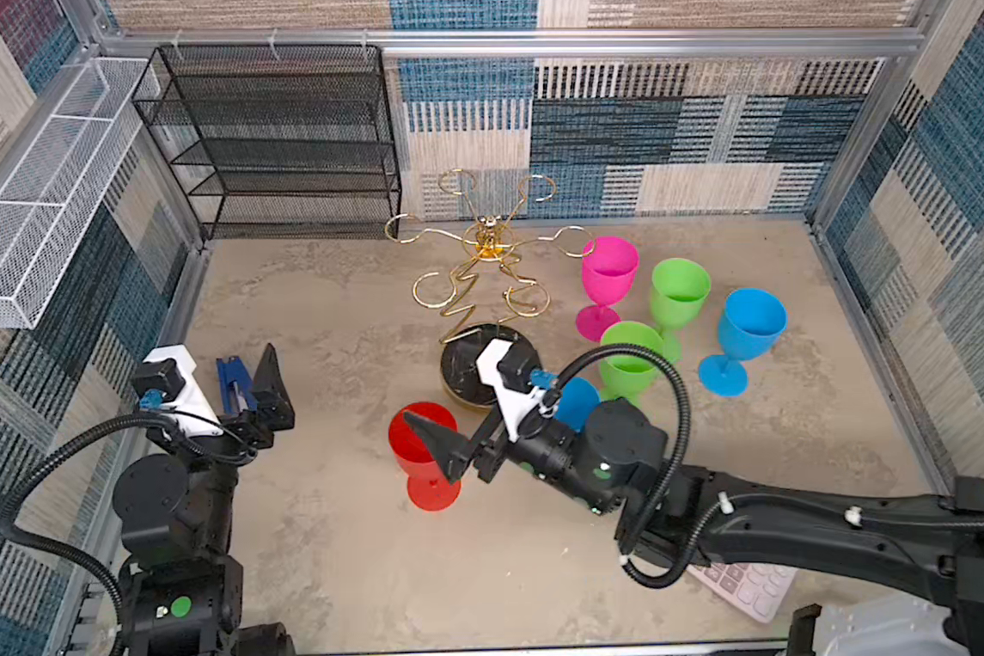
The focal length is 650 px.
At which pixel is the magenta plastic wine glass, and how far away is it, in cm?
(609, 272), 94.9 cm
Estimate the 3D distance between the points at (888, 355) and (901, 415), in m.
0.11
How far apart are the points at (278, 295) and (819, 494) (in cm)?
89.7
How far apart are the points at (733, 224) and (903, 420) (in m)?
0.43
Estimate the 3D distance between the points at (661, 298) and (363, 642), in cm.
58.3
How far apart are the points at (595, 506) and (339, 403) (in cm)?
52.4
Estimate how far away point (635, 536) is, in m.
0.54
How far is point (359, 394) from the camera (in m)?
1.01
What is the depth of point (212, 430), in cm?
61.9
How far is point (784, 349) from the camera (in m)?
1.05
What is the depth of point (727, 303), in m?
0.90
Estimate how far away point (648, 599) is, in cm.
81.7
